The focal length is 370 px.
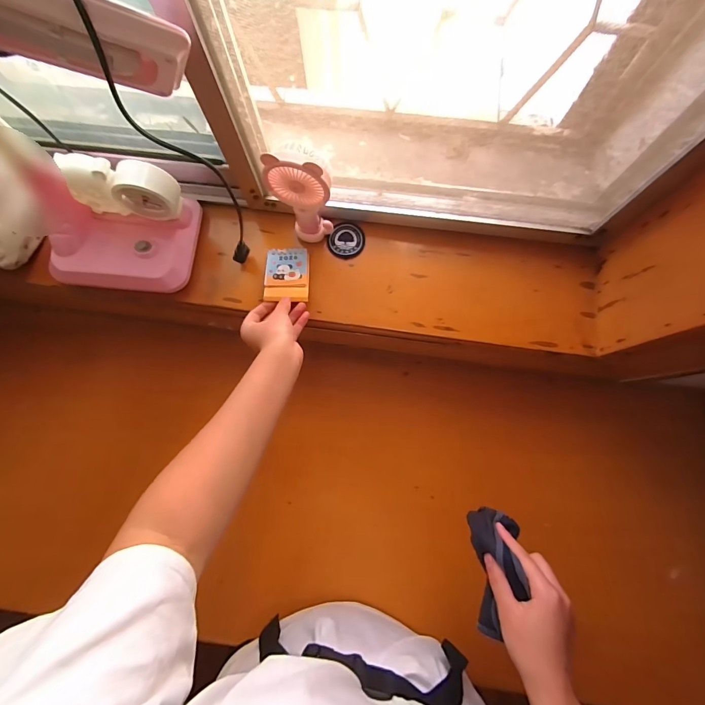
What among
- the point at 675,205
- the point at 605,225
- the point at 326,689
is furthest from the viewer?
the point at 605,225

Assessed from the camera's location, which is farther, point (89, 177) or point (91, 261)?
point (91, 261)

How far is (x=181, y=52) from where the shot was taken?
29.0cm

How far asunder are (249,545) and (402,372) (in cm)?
37.7

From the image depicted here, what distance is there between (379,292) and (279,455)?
31.6cm

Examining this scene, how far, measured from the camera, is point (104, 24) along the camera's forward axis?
26.1 cm

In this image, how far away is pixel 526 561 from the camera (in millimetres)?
407

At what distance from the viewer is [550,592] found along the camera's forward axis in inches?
15.09

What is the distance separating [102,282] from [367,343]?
1.333ft

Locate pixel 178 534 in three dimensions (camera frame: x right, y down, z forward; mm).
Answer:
(-148, 155, 315)

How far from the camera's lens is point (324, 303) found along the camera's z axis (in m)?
0.556

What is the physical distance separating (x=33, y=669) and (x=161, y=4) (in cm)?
46.4

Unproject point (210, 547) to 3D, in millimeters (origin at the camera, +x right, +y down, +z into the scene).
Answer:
(-130, 179, 340)

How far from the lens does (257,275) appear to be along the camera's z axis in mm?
579

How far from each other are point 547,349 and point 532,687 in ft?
1.288

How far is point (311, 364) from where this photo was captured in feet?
2.115

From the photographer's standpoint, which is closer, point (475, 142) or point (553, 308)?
point (553, 308)

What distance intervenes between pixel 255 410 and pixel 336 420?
280 mm

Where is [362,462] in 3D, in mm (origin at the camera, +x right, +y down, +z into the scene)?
(17, 194, 650)

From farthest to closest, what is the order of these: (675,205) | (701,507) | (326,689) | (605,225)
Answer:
(701,507)
(605,225)
(675,205)
(326,689)

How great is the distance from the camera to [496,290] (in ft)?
1.866

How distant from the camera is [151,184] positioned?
0.475 metres
